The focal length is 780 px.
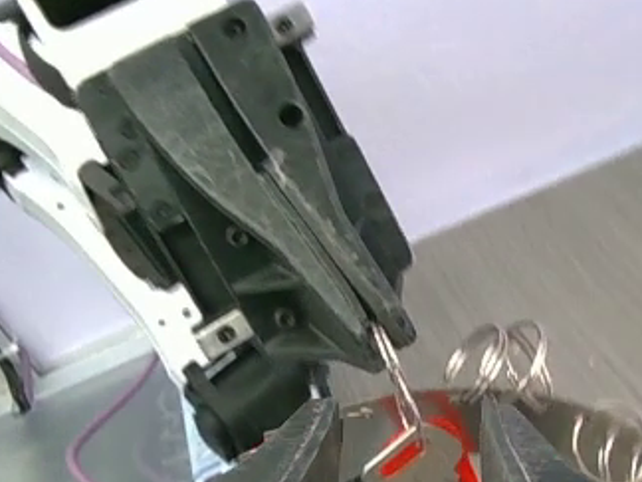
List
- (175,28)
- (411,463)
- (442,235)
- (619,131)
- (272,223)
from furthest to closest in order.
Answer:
(619,131) > (442,235) > (175,28) > (272,223) > (411,463)

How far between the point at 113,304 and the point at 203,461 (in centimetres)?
24.7

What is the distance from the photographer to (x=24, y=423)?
83.4cm

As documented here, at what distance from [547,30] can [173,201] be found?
0.695 m

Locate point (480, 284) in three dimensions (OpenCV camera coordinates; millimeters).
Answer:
(160, 44, 768)

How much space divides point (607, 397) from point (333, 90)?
0.421 meters

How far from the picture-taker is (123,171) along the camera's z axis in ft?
0.813

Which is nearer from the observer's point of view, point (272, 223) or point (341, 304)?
point (341, 304)

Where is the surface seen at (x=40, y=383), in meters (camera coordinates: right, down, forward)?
(-0.302, 0.157, 0.875)

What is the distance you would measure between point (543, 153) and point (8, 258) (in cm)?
59.5

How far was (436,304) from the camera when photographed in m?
0.765

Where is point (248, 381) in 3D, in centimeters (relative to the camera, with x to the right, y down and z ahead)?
(-5.0, 9.9, 54.8)

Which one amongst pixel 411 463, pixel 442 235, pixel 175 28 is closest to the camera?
pixel 411 463

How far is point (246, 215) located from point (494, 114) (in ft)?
2.323

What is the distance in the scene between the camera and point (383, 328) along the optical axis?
0.189 meters

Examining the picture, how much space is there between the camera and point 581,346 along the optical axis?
0.653 m

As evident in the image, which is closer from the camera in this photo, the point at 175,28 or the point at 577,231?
the point at 175,28

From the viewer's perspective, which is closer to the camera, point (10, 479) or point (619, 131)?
point (10, 479)

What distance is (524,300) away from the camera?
72.7 centimetres

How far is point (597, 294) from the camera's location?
2.286ft

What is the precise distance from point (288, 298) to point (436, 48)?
2.077 ft

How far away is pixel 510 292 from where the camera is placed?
742mm

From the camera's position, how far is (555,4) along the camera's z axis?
0.831m
